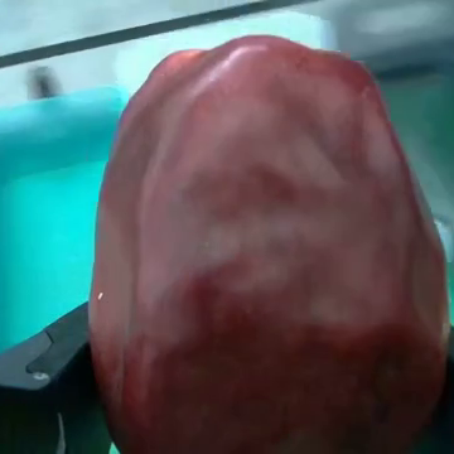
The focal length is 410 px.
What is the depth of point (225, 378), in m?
0.06
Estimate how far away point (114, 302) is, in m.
0.07
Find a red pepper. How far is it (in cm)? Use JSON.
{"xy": [271, 240], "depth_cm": 6.0}
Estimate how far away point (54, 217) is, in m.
0.31
